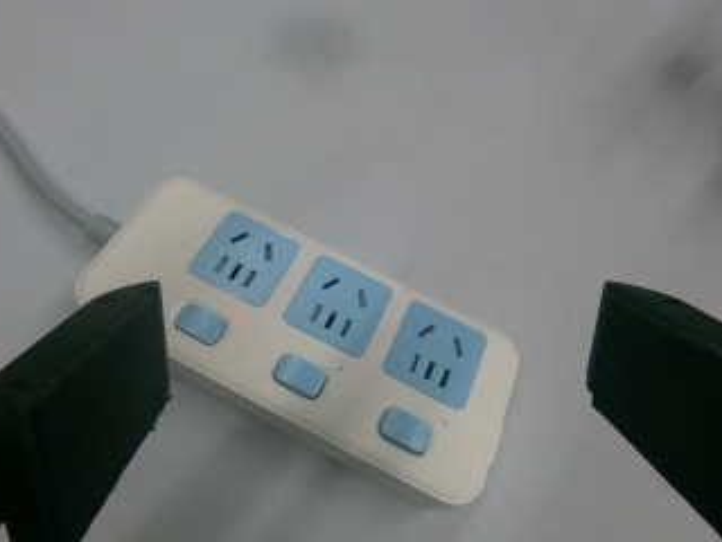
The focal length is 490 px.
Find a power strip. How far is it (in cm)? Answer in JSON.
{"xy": [375, 373], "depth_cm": 18.2}
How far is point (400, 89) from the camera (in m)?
0.30
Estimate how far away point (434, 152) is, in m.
0.28
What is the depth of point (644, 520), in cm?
19.9
